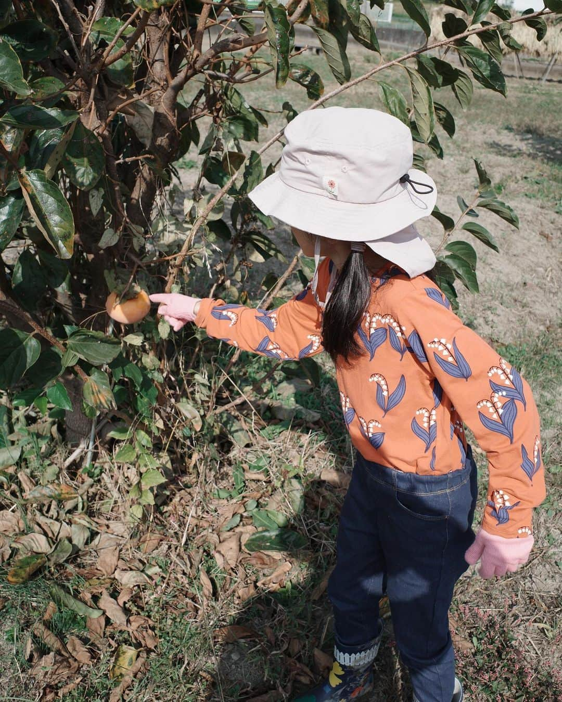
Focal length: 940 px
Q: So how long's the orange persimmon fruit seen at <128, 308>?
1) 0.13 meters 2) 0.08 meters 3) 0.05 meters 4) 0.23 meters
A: 2)
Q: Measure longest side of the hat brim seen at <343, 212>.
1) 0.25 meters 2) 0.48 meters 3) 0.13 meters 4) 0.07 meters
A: 1)
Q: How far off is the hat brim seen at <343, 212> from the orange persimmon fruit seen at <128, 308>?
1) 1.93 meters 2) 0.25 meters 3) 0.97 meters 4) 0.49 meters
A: 4)
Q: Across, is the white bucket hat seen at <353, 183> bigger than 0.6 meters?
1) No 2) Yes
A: 1)
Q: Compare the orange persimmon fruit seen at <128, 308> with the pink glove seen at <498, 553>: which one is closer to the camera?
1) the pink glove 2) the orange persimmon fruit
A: 1)
